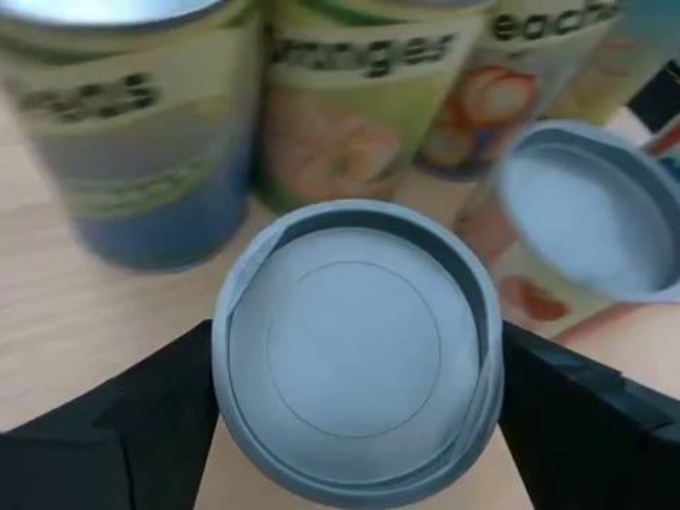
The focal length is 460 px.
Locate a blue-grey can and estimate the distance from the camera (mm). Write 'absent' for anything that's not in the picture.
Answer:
(352, 347), 102 mm
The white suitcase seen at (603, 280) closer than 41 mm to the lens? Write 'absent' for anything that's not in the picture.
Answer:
absent
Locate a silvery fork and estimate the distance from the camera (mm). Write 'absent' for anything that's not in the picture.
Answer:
absent
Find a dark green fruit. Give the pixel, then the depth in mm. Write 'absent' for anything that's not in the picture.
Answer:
absent
